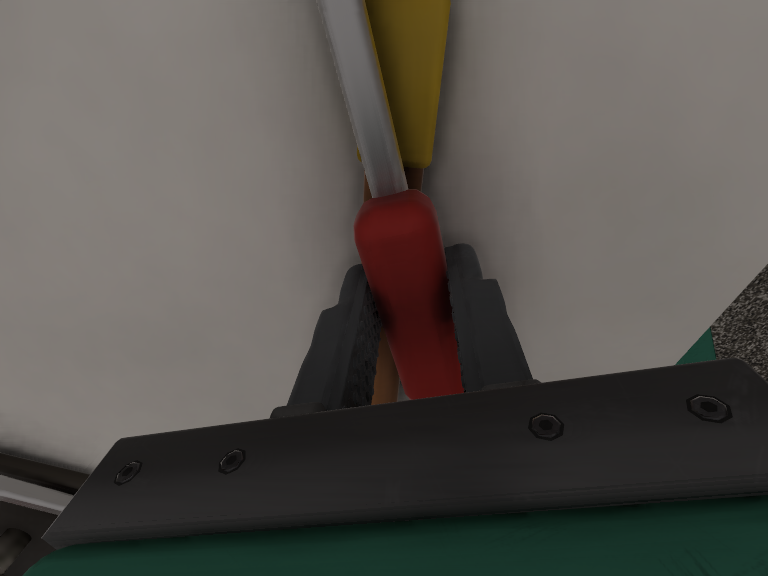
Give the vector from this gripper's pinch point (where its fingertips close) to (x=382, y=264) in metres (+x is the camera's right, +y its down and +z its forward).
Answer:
(-0.012, -0.003, -0.030)

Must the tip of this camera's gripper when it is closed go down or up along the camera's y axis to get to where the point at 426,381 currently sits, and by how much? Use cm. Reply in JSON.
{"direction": "down", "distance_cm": 4.0}

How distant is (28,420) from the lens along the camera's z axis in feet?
0.85

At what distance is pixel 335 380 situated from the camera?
9.6 cm

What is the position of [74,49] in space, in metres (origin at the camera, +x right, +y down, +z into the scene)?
(-0.114, -0.088, 0.143)

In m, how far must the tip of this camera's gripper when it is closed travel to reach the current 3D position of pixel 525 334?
0.07

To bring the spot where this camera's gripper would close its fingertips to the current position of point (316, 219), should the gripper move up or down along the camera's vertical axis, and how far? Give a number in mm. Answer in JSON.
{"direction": "up", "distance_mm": 25}

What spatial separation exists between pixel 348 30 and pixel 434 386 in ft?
0.39

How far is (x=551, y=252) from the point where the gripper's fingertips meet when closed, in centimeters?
6.4

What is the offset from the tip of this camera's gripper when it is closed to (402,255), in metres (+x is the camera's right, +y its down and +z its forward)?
(-0.006, -0.005, -0.033)

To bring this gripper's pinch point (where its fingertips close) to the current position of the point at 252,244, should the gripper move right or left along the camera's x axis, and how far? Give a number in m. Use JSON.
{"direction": "left", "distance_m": 0.072}

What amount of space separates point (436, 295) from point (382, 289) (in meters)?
0.02

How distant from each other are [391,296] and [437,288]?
1.5 centimetres

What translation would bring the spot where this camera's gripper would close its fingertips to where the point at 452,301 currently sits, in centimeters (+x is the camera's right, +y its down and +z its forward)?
(0.9, 0.9, -3.9)

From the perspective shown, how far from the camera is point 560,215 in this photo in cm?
15.9

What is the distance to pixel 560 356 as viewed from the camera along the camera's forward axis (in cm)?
19.5

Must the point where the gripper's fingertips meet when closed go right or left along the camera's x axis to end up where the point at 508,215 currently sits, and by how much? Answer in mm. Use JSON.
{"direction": "right", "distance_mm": 40}

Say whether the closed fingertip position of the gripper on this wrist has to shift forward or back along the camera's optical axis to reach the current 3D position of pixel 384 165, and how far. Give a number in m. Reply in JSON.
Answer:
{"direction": "back", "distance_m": 0.032}

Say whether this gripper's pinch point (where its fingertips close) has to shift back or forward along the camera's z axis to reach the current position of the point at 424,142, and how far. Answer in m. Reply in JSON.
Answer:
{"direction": "back", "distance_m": 0.024}

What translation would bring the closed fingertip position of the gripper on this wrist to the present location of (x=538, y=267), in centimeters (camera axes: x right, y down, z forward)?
(5.7, -0.4, 1.9)
